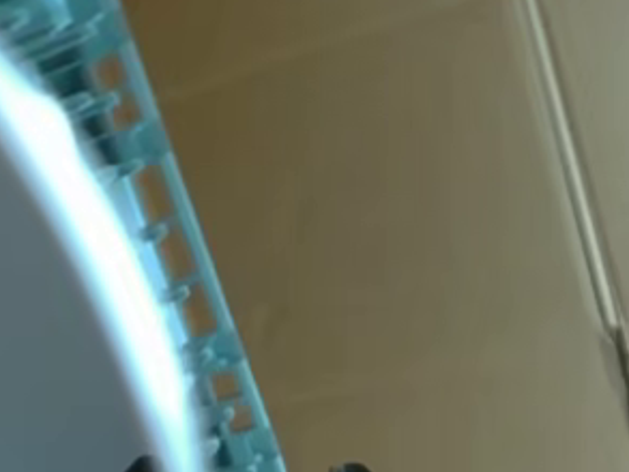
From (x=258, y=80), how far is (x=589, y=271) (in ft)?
1.321

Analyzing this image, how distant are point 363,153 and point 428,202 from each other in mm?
86

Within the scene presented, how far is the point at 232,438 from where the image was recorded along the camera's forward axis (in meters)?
0.596

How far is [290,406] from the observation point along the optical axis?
2.597 ft

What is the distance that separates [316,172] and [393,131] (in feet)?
0.304

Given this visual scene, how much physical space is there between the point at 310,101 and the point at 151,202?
0.833 feet

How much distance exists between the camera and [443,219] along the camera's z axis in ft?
2.483

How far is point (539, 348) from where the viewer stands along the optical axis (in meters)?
0.760

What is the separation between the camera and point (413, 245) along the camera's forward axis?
76.2cm

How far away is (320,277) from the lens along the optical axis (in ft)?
2.543

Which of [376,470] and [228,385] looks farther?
[376,470]

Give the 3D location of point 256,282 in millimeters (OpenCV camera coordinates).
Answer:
(-67, 52, 784)

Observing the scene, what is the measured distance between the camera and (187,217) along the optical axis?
57.7 cm

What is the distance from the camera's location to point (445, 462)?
30.70 inches

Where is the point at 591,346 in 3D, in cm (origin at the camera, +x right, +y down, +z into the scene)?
(28.8, 11.6, 75.6)

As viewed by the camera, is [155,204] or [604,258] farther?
[604,258]

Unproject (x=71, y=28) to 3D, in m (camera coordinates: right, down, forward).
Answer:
(-0.198, -0.169, 0.554)

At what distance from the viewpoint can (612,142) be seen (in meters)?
0.735

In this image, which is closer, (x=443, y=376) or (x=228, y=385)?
(x=228, y=385)

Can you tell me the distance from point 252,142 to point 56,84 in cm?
25.2

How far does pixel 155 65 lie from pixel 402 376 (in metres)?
0.442
